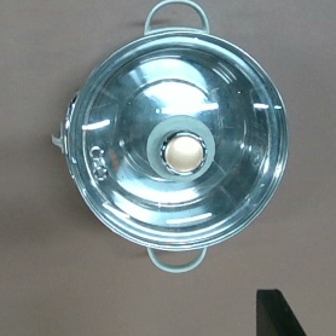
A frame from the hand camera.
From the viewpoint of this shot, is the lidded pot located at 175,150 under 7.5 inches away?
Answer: nope
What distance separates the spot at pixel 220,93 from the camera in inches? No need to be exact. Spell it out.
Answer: twenty-two inches
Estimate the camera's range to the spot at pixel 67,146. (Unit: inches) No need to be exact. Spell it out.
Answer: twenty-one inches
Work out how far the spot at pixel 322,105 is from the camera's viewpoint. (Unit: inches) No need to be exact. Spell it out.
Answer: twenty-five inches
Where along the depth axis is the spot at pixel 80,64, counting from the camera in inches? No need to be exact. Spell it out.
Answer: twenty-four inches
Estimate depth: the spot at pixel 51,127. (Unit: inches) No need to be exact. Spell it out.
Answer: twenty-five inches
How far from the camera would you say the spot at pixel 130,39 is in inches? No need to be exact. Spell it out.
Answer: twenty-four inches
